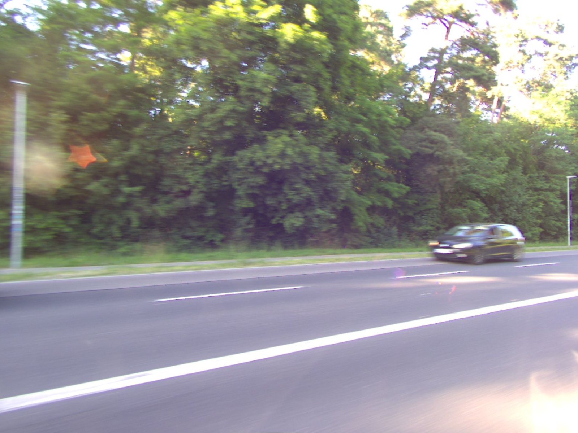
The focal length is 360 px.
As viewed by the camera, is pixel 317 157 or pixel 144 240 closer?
pixel 144 240

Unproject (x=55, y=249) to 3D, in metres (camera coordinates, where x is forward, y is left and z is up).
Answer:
(6.01, 4.05, -0.55)

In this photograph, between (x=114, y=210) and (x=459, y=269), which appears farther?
(x=114, y=210)

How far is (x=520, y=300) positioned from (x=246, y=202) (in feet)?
37.3

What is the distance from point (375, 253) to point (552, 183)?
27.4 meters

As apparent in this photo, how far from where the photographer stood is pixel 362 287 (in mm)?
7932

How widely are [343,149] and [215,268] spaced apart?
1475 centimetres

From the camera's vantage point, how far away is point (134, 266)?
10110 mm

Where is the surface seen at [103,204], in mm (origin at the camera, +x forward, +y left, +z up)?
(14983, 7964, 500)

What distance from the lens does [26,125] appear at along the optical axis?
12813 millimetres

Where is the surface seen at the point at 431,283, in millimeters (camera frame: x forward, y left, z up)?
(8581, -3369, -1541)

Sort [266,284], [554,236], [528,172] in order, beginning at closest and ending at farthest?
[266,284]
[528,172]
[554,236]

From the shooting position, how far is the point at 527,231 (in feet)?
97.6

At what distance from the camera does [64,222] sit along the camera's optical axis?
13.3 m

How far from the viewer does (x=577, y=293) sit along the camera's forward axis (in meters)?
8.00

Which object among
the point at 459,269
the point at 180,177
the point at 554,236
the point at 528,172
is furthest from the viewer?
the point at 554,236

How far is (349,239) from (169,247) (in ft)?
33.1

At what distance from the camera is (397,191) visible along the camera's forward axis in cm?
2263

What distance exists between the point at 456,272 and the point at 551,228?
104ft

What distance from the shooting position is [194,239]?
16120mm

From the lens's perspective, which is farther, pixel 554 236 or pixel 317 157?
pixel 554 236

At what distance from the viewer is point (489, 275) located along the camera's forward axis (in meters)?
10.2

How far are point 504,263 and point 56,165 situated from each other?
17.1m
